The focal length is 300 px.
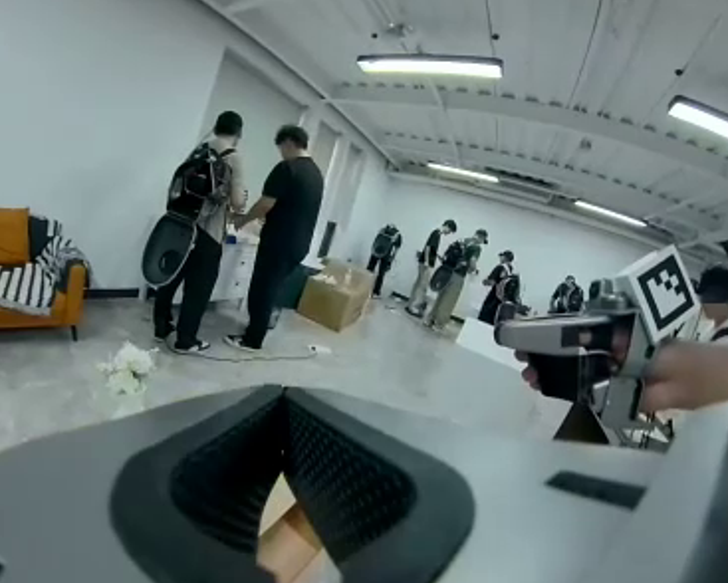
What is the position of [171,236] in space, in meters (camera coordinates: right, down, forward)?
(-1.118, -0.300, 1.484)

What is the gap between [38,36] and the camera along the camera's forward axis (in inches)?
25.84

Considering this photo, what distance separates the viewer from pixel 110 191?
5.178ft

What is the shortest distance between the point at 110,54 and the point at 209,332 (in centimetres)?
225.7

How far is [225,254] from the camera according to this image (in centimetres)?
234.9

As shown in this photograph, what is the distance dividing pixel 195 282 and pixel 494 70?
249.2 cm

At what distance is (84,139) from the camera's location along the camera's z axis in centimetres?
124.7

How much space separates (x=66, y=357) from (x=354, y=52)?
348.1 cm

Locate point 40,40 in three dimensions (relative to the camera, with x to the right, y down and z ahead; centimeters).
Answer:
(-181.8, -145.4, 68.1)

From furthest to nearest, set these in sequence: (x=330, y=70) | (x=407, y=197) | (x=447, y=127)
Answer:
(x=407, y=197), (x=447, y=127), (x=330, y=70)

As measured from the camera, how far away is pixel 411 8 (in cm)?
164.8

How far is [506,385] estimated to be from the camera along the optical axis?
227.2 cm

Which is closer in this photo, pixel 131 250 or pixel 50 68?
pixel 50 68

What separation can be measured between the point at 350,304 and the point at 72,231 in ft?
8.930

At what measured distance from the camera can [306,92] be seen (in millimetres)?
3130

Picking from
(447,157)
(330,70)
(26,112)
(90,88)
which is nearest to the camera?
(26,112)

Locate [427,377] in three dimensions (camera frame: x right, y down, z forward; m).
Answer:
(0.631, 0.842, 3.004)

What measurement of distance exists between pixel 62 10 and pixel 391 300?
6.071 meters

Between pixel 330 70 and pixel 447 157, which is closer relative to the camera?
pixel 330 70

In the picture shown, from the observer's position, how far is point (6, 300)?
2.670 feet

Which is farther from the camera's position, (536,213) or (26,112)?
(536,213)

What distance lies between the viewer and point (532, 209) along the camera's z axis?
203.89 inches

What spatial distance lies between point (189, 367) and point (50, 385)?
83.2cm
